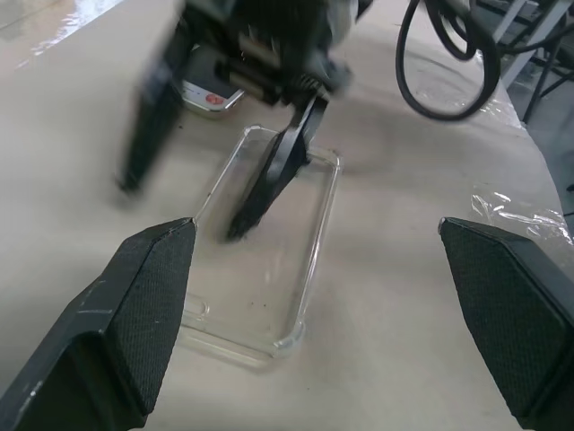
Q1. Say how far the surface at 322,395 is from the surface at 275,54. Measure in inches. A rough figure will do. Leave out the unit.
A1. 5

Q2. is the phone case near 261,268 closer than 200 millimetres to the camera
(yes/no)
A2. yes

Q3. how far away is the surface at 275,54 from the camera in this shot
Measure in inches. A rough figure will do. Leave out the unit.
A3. 6

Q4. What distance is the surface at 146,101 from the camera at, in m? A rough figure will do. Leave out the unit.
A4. 0.14

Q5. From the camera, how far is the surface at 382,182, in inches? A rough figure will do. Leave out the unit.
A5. 8

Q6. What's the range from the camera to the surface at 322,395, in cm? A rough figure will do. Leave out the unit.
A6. 12

